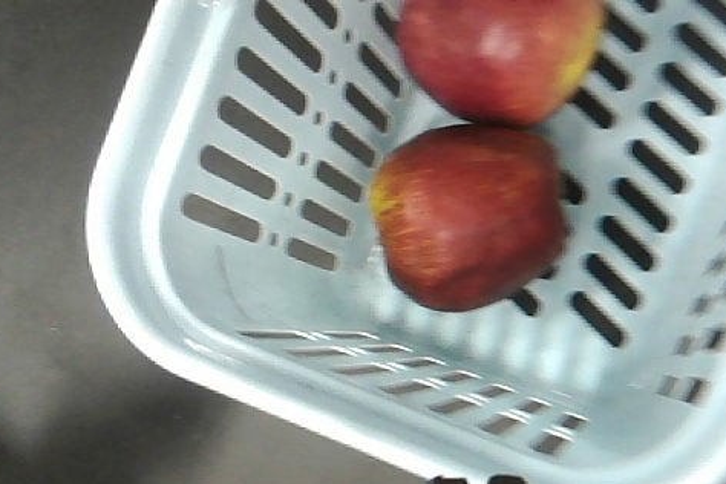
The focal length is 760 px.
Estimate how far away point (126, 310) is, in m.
0.223
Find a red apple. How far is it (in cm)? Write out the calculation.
Location: (504, 62)
Endpoints: (405, 62), (591, 62)
Apparent span = 591 - 405 = 186 px
Real span ~ 7.5 cm
Distance = focal length * real span / apparent span = 760 * 7.5 / 186 = 30.6 cm
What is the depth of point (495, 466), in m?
0.207
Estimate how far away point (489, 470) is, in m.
0.206
